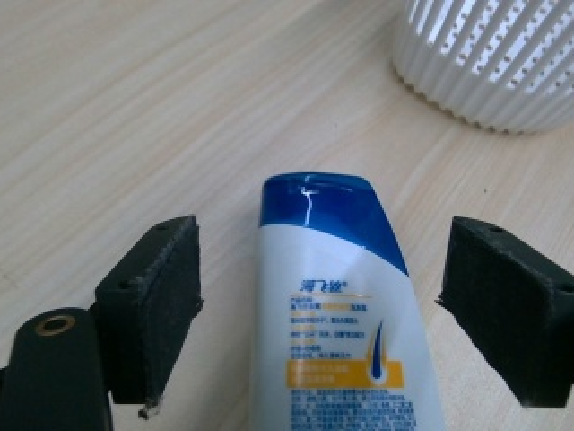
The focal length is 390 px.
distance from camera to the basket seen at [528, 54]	15.0 centimetres
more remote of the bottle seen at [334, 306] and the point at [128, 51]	the point at [128, 51]
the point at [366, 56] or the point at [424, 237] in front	the point at [424, 237]
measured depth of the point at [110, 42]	20.4 centimetres
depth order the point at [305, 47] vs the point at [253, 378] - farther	the point at [305, 47]
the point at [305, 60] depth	20.8 centimetres
